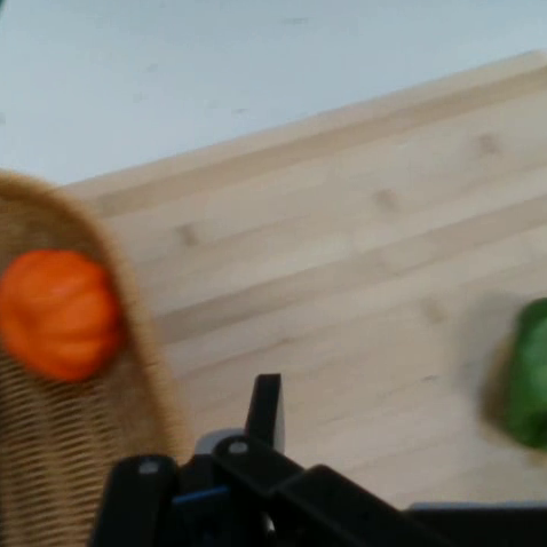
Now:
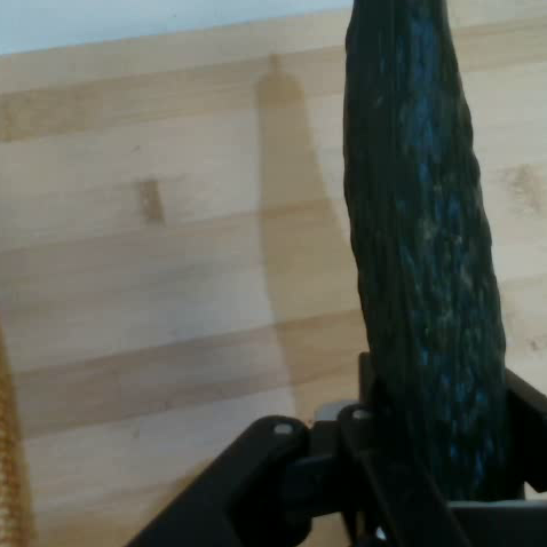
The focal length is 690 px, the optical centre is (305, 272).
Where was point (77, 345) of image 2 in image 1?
[161, 307]
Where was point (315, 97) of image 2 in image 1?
[271, 171]
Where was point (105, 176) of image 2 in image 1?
[164, 226]
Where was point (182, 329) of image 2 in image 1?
[214, 292]
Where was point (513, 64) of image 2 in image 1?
[377, 138]
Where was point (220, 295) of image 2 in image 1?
[231, 274]
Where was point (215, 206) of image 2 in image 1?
[224, 232]
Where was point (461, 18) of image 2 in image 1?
[347, 119]
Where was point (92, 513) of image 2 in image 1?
[179, 381]
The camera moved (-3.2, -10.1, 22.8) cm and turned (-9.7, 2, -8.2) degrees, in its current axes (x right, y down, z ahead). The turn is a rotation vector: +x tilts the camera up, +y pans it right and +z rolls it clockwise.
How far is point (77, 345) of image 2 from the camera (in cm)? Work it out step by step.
Same point in image 1: (161, 307)
Lens distortion: small
Corrected for the turn = (161, 307) rotated by (9.7, -2, 8.2) degrees = (139, 167)
Parallax in y = 167 - 345 = -178 px
Pixels from centre = 167 - 272 = -105 px
Depth = (focal length * move down - pixels from centre * move ahead) / parallax = (690 * (-10.1) - (-105) * 22.8) / (-178) = (-6969 - (-2394)) / (-178) = -4575 / (-178) = 25.7 cm
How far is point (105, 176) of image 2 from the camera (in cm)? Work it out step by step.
Same point in image 1: (164, 226)
Lens distortion: small
Corrected for the turn = (164, 226) rotated by (9.7, -2, 8.2) degrees = (151, 83)
Parallax in y = 83 - 176 = -93 px
Pixels from centre = 83 - 272 = -189 px
Depth = (focal length * move down - pixels from centre * move ahead) / parallax = (690 * (-10.1) - (-189) * 22.8) / (-93) = (-6969 - (-4309.2)) / (-93) = -2659.8 / (-93) = 28.6 cm
